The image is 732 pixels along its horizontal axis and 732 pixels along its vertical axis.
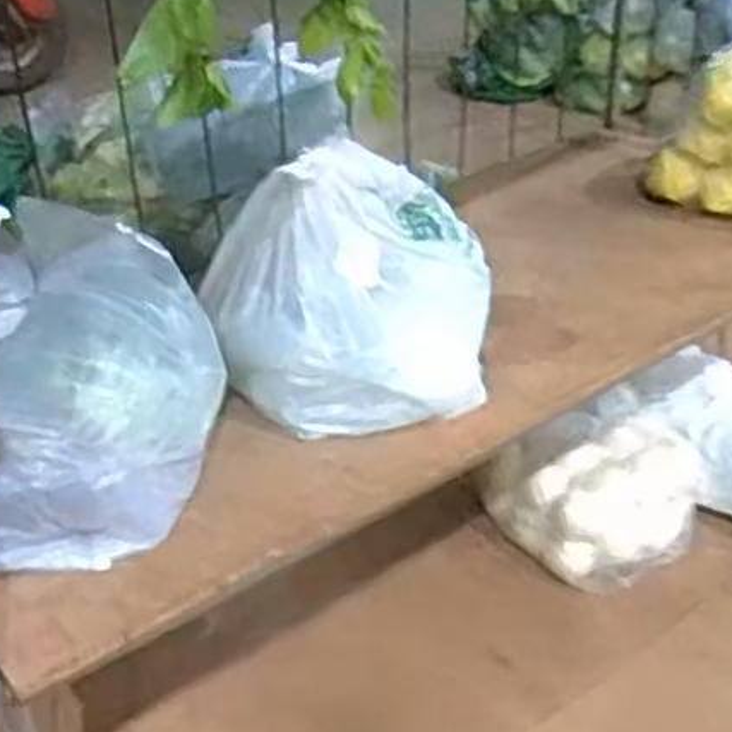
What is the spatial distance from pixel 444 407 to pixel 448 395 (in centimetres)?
1.6

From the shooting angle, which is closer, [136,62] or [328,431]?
[136,62]

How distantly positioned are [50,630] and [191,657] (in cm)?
76.7

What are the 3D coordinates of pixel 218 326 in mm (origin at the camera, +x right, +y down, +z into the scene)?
(-174, -47, 1281)

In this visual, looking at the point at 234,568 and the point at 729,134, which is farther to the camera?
the point at 729,134

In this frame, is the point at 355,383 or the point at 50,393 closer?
the point at 50,393

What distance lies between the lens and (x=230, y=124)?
242.8 cm

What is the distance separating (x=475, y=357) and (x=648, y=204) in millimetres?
710

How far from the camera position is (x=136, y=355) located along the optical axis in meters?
1.085

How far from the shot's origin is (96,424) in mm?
1036

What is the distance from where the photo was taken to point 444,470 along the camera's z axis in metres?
1.162

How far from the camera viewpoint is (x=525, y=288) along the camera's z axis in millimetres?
1578

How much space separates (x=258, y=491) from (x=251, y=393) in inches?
6.08

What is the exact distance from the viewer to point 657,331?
147.4 centimetres

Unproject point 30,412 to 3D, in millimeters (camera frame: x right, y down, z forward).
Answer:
(-313, 43, 1013)

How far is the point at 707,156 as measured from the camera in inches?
66.99

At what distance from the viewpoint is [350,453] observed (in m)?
1.188

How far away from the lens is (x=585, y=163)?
2040 mm

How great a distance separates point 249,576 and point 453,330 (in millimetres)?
401

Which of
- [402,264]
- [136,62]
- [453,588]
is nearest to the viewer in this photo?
[136,62]

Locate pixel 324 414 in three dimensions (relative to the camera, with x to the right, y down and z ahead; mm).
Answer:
(-46, 53, 1208)

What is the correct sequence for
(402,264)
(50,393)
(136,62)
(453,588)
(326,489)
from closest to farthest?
(136,62) < (50,393) < (326,489) < (402,264) < (453,588)

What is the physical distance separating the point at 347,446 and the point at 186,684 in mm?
726
